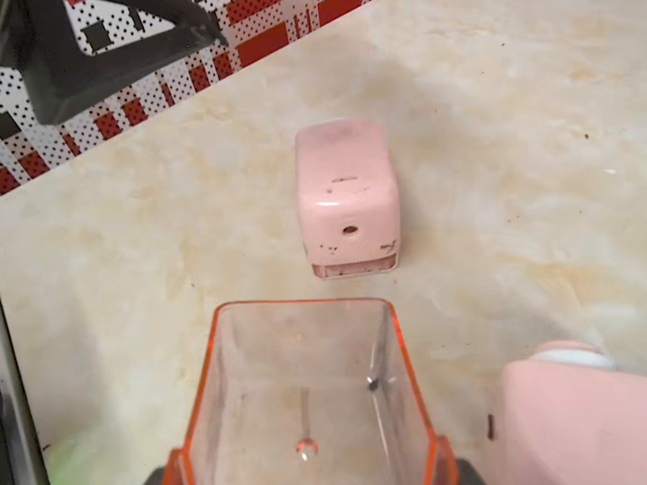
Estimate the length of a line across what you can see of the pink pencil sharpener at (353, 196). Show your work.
Physical size ≈ 5.2 cm
Edges: (298, 202), (398, 192)
Size in pixels = √((398 − 298)² + (202 − 192)²) = 100 px
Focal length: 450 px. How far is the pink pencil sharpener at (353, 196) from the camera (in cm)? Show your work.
Depth = focal length × physical size / size in pixels = 450 × 5.2 / 100 = 23.4 cm
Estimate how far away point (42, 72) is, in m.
0.149
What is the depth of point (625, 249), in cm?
27.9
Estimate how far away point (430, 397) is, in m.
0.242
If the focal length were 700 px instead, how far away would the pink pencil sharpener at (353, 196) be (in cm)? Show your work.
Depth = focal length × physical size / size in pixels = 700 × 5.2 / 100 = 36.4 cm
